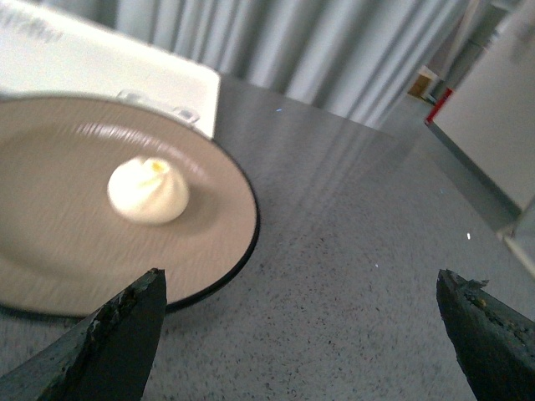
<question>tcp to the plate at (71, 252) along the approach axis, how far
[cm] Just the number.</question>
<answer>8.9</answer>
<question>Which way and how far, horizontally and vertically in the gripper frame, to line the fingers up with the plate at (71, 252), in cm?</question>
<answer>13.2 to the left / 6.1 down</answer>
